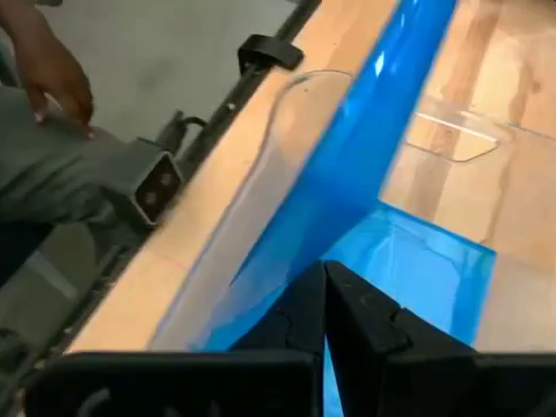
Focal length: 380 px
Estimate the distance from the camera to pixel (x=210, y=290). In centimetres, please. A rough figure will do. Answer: Close to 26cm.
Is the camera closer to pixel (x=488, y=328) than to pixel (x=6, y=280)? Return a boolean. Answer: True
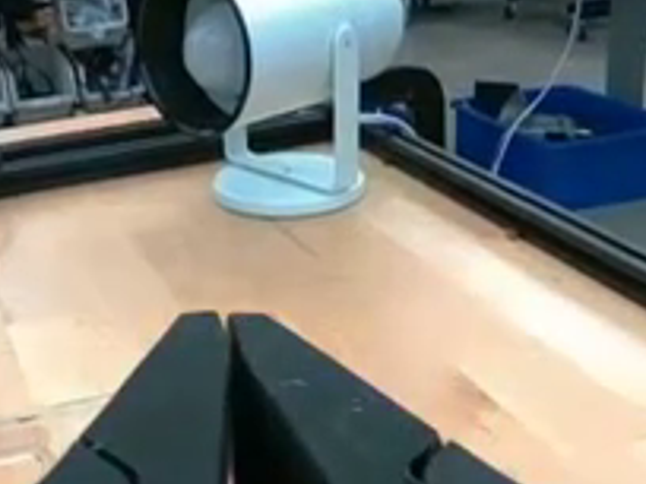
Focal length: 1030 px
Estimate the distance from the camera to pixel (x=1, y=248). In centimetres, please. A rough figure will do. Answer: Close to 62cm.
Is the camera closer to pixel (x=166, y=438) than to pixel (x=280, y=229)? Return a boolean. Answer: True
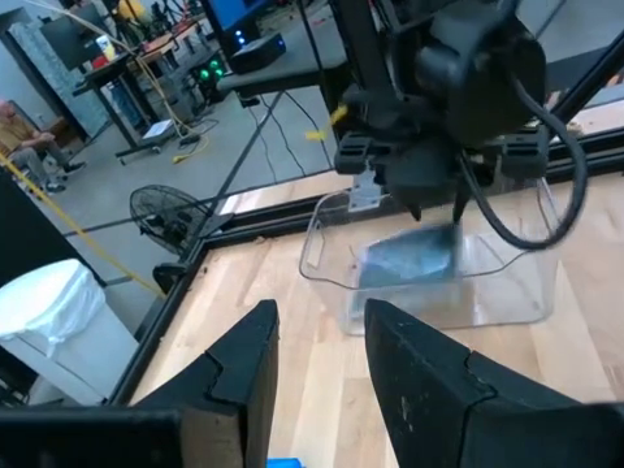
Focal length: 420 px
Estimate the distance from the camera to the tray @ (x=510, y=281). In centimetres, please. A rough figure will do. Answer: Close to 41cm.
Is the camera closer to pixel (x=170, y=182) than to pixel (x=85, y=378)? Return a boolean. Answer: False
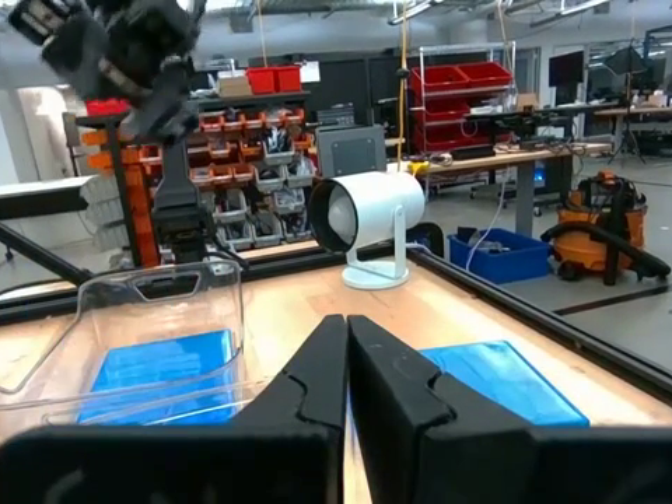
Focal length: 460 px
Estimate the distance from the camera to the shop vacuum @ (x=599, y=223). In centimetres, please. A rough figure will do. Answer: Close to 256cm.
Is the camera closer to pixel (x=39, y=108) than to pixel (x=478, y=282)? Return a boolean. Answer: False
